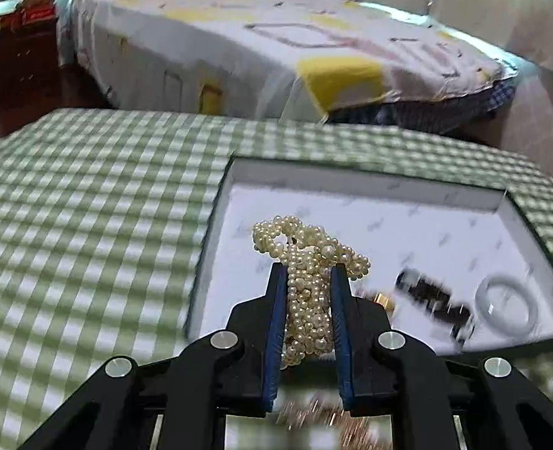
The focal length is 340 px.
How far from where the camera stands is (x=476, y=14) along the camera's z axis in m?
1.221

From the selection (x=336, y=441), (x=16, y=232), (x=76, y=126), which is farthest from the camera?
(x=76, y=126)

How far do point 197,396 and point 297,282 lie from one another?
0.233 feet

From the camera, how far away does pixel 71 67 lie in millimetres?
1881

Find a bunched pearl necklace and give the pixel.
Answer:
(303,259)

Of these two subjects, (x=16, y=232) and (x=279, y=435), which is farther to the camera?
(x=16, y=232)

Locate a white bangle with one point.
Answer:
(504, 298)

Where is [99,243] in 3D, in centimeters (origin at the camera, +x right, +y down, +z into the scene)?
(-15.8, 1.9, 27.8)

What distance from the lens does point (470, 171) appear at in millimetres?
485

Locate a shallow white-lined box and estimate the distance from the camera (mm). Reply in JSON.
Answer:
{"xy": [365, 178], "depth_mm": 352}

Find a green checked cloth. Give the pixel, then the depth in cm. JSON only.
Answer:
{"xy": [58, 220], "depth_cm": 28.9}

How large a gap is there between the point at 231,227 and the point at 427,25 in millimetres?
1760

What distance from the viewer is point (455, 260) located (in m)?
0.304

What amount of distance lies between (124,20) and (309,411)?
123.7cm

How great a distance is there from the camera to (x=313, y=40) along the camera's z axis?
663mm

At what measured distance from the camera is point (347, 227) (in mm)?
326

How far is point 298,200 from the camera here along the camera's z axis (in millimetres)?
349

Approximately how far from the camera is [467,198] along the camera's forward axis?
1.186ft

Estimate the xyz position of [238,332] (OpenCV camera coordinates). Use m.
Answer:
(-0.010, 0.028, 0.086)

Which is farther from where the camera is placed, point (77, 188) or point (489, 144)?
point (489, 144)

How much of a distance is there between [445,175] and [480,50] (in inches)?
53.35
